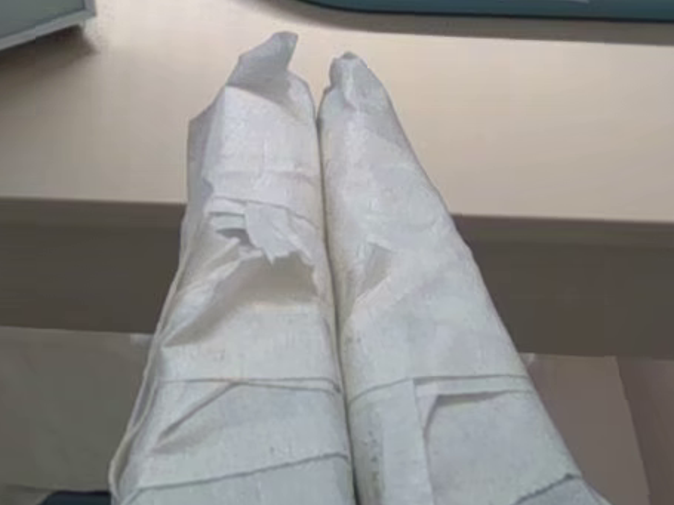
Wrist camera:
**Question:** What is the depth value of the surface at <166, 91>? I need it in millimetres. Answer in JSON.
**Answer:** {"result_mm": 429}

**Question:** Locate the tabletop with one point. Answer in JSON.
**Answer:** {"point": [612, 131]}

